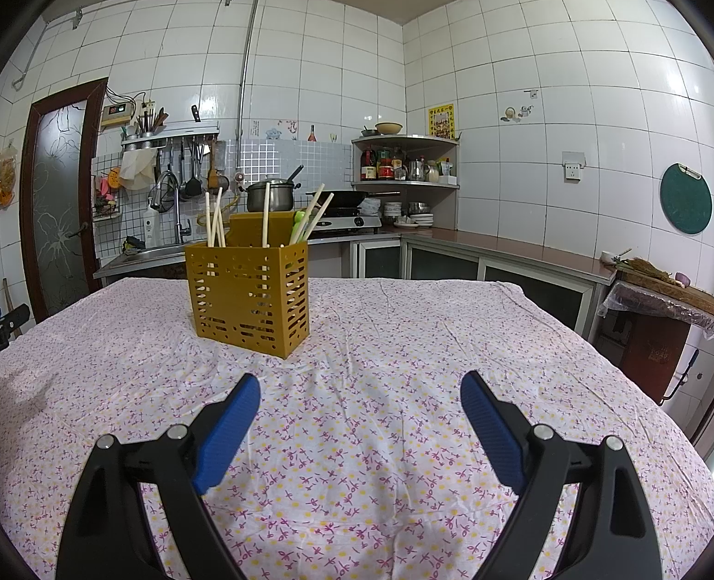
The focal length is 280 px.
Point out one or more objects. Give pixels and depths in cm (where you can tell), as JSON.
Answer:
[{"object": "covered side table", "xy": [662, 301]}, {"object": "corner shelf", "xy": [404, 183], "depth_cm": 171.3}, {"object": "flowered tablecloth", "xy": [385, 370], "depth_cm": 29.4}, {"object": "yellow perforated utensil holder", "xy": [249, 300], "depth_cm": 31.4}, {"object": "green utensil", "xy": [297, 221], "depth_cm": 35.1}]

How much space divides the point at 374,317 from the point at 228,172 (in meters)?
1.464

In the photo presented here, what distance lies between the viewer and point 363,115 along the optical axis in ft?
6.049

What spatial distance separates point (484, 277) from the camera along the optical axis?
1.139 m

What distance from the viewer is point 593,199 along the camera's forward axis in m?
1.038

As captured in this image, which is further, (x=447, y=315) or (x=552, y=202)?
(x=552, y=202)

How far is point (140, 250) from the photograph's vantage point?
1142 mm

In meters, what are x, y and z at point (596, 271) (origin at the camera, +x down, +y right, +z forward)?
(-0.077, 0.906, 0.786)

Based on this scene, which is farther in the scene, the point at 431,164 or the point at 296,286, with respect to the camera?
the point at 431,164

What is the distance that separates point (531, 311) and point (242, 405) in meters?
0.501

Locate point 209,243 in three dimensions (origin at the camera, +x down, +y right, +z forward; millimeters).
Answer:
(-66, -207, 357)

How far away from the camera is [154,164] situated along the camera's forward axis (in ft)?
3.685

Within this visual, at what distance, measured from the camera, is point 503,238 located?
1560mm

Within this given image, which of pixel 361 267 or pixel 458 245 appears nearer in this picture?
pixel 458 245

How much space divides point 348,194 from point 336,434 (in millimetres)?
1425

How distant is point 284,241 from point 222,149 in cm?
141.4

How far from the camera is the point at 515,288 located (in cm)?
58.4

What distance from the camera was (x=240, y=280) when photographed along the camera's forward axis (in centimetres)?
31.0
